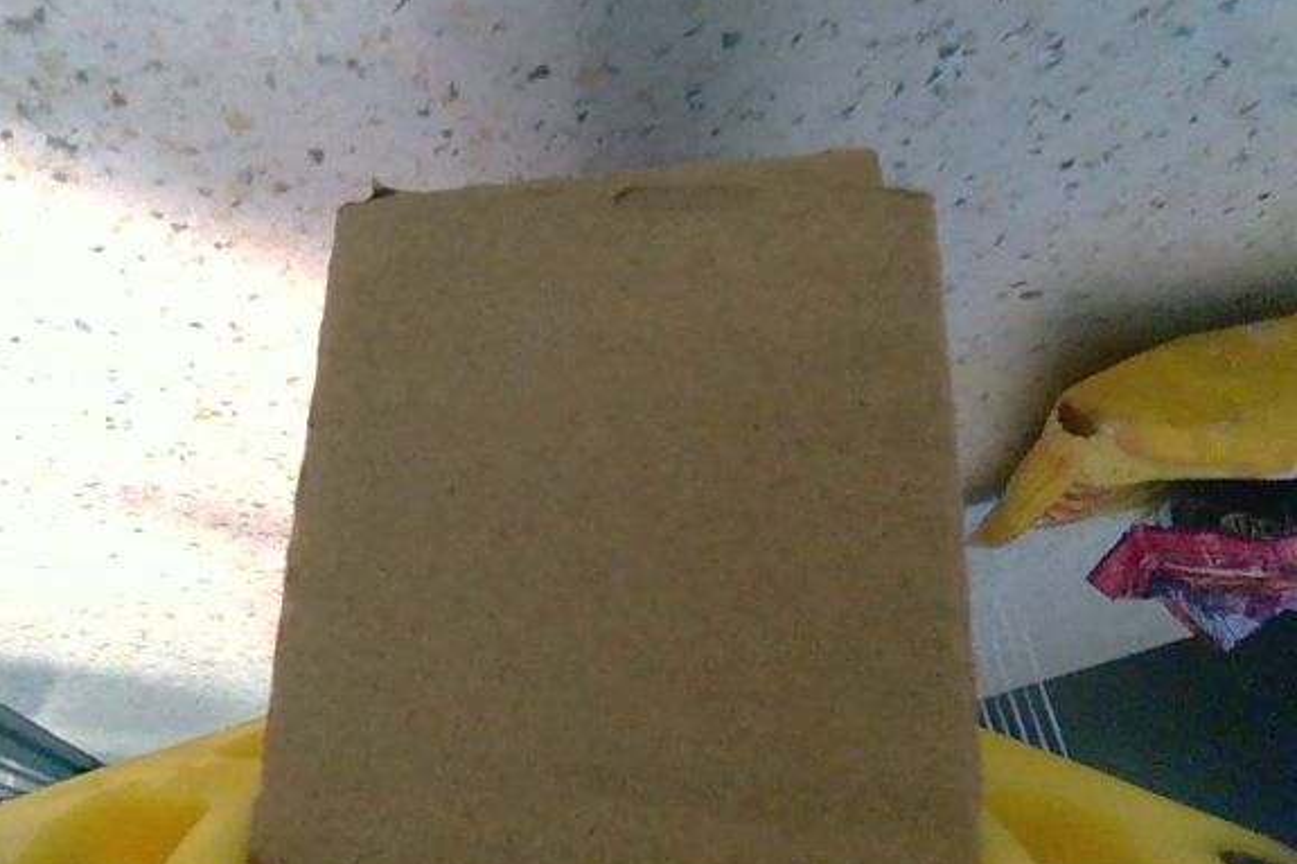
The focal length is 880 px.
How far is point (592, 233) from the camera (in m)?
0.074
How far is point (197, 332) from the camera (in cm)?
16.8
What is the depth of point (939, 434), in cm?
6.7
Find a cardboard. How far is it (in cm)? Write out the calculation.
Location: (621, 560)
Opposite edges: (287, 559), (964, 559)
Size in the image = 964 - 287 = 677 px
Real size ≈ 5.3 cm
Depth = focal length · real size / size in the image = 880 · 5.3 / 677 = 6.9 cm
